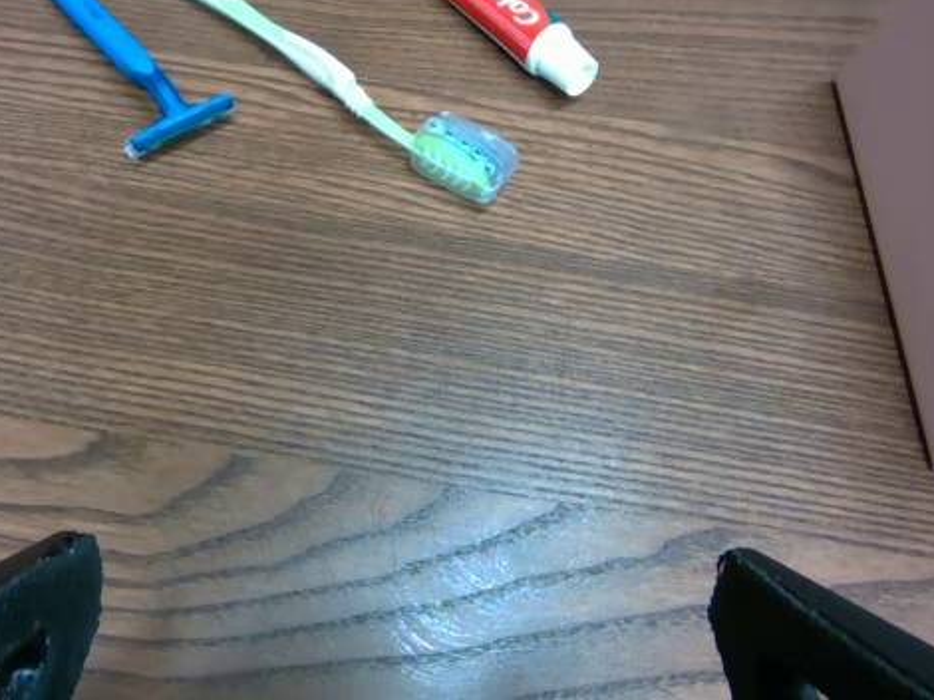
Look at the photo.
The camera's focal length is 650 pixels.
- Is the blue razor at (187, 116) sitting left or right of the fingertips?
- left
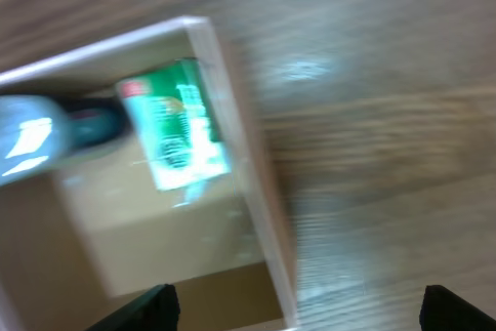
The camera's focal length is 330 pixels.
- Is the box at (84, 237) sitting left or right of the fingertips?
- left
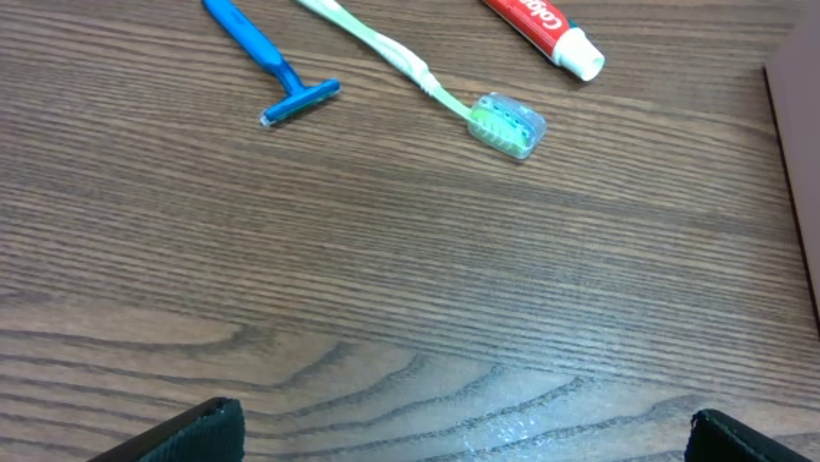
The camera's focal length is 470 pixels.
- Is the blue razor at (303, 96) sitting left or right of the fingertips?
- left
